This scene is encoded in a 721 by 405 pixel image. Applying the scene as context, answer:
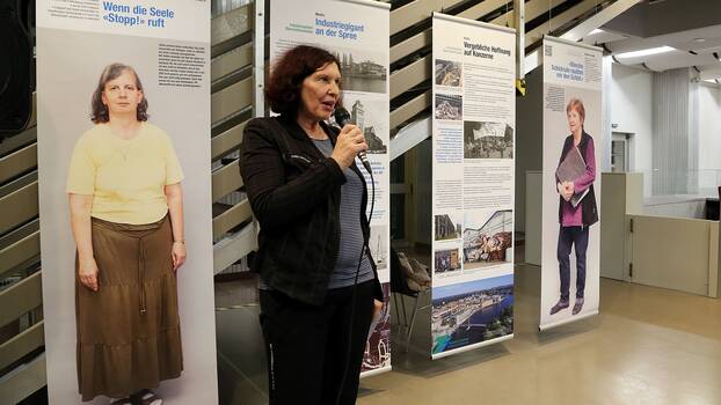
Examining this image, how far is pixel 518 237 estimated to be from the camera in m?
8.31

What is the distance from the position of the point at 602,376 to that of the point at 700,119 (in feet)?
34.0

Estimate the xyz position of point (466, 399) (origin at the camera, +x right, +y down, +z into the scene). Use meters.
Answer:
(0.58, 1.09, 2.96)

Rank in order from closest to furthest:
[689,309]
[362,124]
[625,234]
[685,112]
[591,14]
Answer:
[362,124] → [591,14] → [689,309] → [625,234] → [685,112]

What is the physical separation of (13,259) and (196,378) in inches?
35.7

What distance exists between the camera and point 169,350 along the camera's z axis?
7.66 ft

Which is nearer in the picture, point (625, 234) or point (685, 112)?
point (625, 234)

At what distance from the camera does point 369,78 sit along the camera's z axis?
284 cm

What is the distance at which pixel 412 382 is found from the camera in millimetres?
3191

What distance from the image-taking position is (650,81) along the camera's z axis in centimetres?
1075

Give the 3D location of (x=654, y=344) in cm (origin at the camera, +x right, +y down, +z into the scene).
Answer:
(211, 102, 386)

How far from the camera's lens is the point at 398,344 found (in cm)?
384

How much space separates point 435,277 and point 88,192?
191cm

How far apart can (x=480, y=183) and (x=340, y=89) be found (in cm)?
199

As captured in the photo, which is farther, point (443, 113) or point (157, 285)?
point (443, 113)

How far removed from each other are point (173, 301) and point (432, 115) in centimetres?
173

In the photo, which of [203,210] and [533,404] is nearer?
[203,210]

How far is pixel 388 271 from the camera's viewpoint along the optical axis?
2.99 meters

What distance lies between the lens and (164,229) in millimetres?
2291

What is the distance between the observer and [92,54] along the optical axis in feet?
6.84

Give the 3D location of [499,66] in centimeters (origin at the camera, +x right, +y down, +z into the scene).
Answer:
(87, -86, 338)

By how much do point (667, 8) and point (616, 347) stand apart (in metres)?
5.35

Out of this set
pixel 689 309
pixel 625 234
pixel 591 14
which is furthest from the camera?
pixel 625 234
